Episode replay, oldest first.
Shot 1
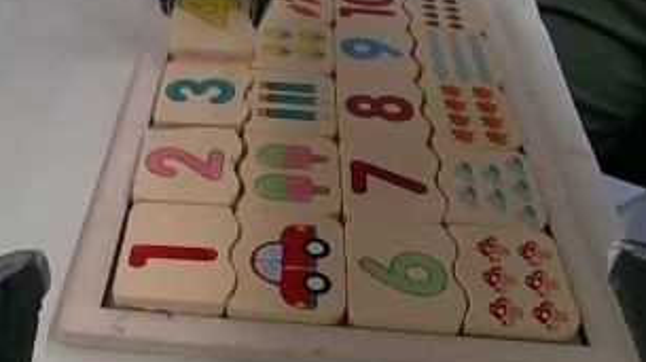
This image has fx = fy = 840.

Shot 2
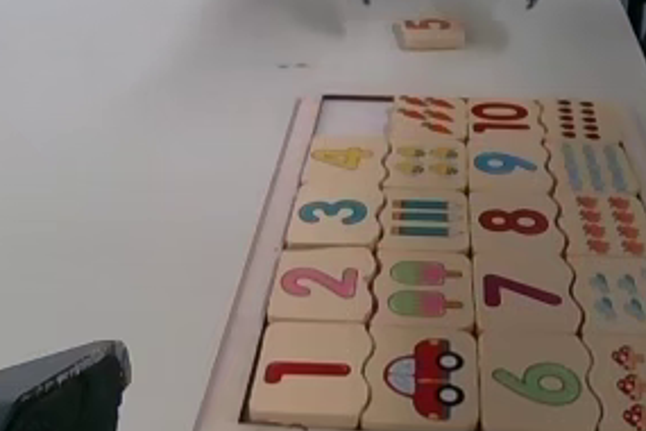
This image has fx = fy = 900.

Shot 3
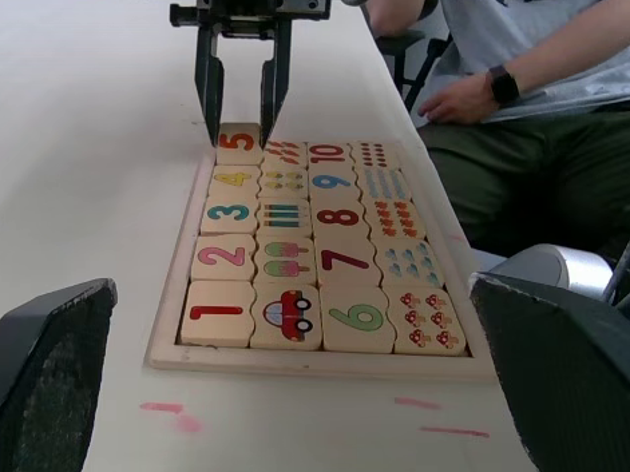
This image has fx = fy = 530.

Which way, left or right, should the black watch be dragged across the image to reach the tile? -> Left
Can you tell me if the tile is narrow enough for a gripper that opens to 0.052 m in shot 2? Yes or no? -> Yes
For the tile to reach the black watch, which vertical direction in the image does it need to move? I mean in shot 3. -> Up
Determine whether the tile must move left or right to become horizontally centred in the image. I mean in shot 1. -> Right
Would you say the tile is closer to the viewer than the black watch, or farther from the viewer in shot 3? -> Closer
